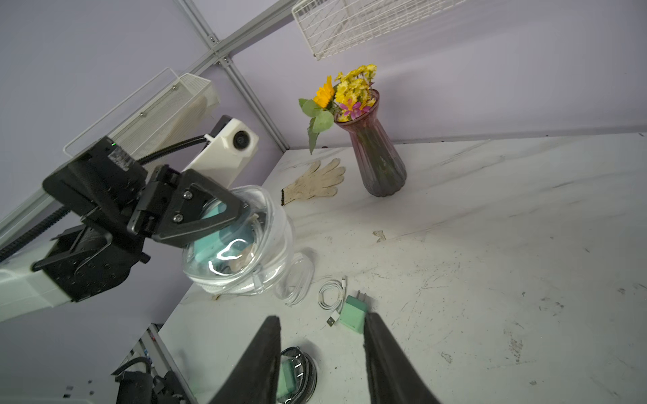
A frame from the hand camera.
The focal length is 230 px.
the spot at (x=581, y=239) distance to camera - 328 millimeters
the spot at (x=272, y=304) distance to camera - 518 millimeters
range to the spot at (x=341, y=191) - 635 millimeters
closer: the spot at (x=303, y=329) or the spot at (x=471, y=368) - the spot at (x=471, y=368)
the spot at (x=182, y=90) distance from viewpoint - 657 millimeters
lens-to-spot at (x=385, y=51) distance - 512 millimeters
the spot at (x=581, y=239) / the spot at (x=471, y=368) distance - 237 millimeters
